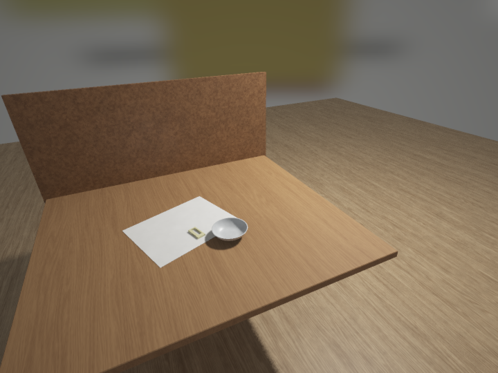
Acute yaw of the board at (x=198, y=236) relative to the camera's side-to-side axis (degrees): 46
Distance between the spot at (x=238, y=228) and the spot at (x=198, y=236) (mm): 159
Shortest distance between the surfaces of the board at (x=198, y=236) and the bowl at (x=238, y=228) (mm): 37
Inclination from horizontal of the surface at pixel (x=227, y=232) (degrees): 1
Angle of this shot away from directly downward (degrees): 62
